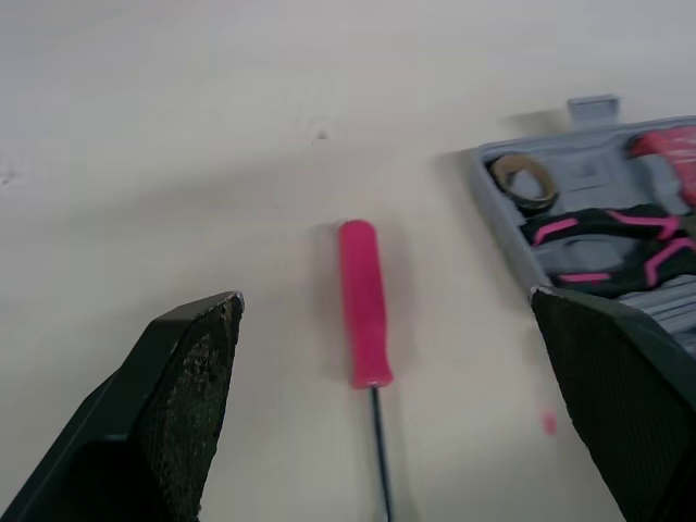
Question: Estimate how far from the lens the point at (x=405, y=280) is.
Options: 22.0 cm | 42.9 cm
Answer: 22.0 cm

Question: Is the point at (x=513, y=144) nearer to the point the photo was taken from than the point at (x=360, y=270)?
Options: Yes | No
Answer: No

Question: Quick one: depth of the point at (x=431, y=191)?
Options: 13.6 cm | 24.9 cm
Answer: 24.9 cm

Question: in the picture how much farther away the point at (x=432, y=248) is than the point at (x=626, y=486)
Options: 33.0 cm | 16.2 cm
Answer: 16.2 cm

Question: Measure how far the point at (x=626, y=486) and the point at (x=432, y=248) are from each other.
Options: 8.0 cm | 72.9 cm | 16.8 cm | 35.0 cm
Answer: 16.8 cm

